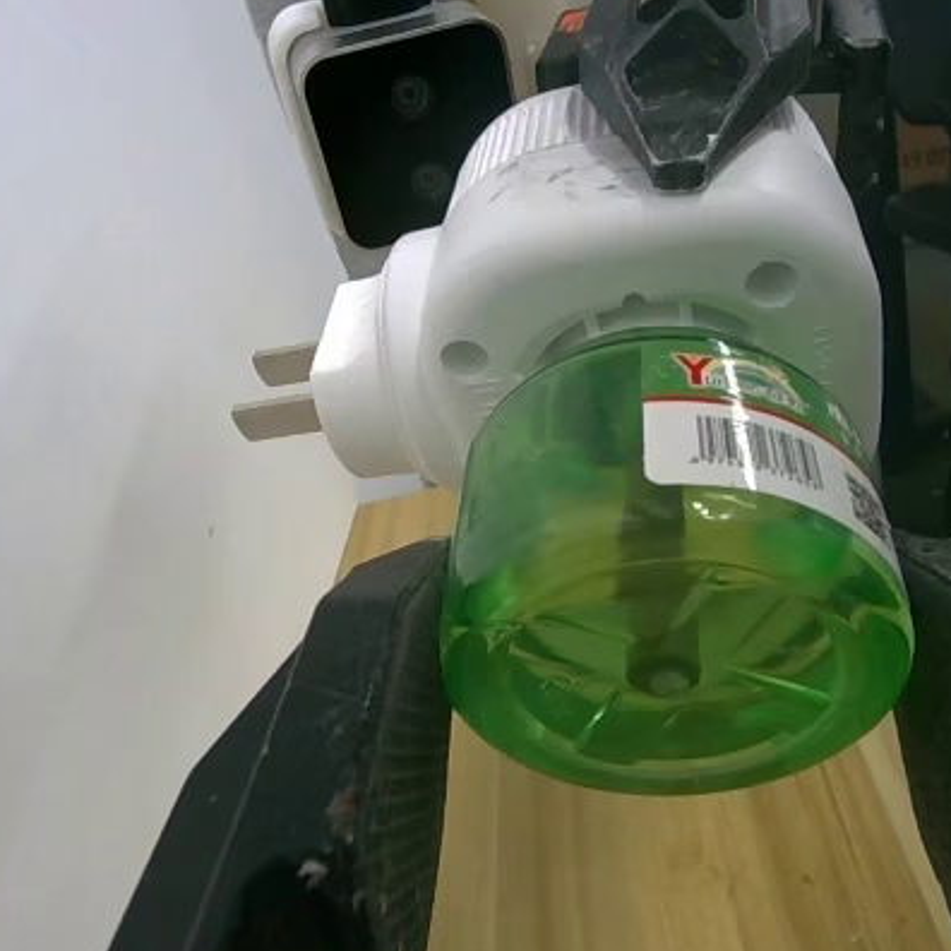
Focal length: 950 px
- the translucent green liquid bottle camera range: 8 cm
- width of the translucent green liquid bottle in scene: 4 cm
